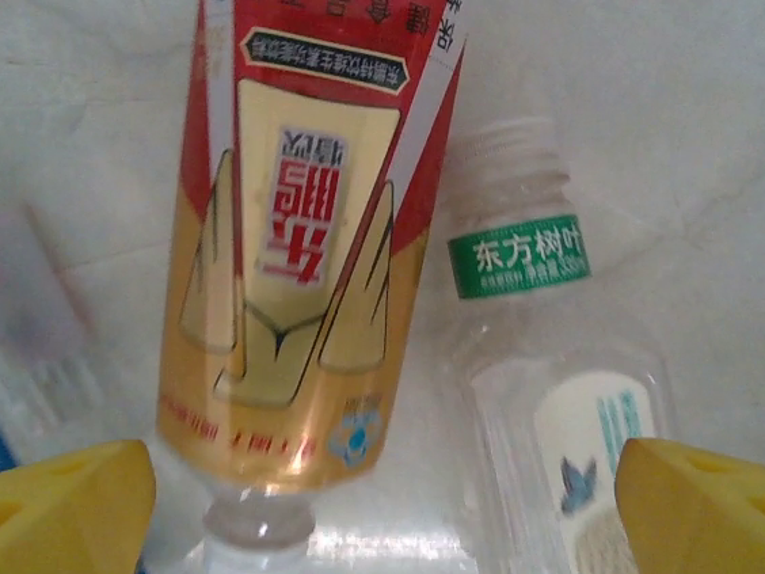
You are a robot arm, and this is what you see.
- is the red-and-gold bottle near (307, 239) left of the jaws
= Yes.
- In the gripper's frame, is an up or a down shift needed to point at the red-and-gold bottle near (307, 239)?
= Up.
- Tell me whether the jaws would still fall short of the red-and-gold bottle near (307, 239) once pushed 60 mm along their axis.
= No.
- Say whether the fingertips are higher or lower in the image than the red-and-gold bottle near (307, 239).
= Lower.
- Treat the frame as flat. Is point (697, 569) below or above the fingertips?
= Below.
